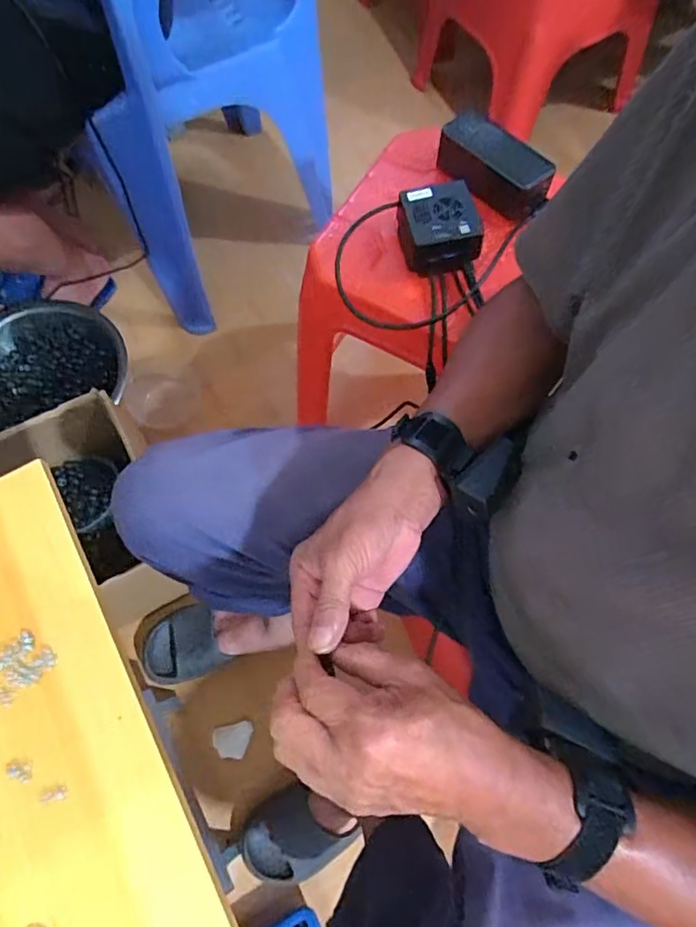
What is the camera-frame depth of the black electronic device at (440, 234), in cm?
56.2
